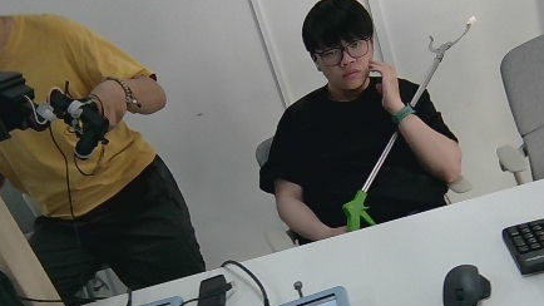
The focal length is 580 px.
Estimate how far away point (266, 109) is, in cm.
235.6
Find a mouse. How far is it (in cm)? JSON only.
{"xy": [465, 287], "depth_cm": 89.0}
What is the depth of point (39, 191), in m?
1.580
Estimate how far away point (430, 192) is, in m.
1.582
